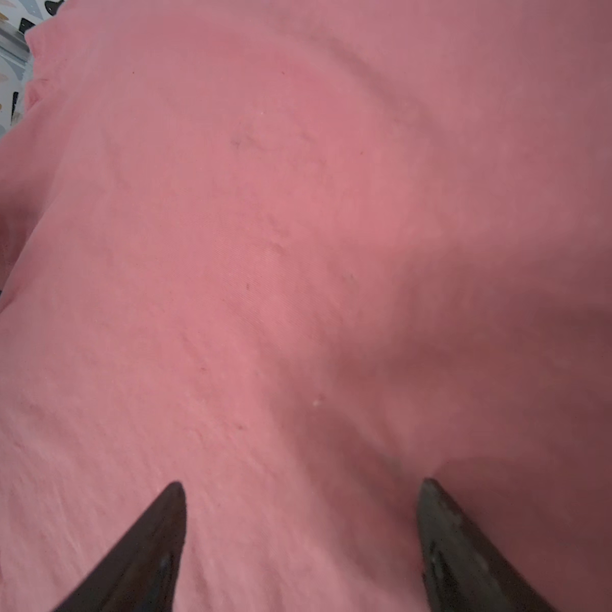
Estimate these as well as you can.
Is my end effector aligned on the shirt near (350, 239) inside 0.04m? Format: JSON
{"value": false}
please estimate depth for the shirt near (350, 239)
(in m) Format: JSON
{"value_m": 0.126}
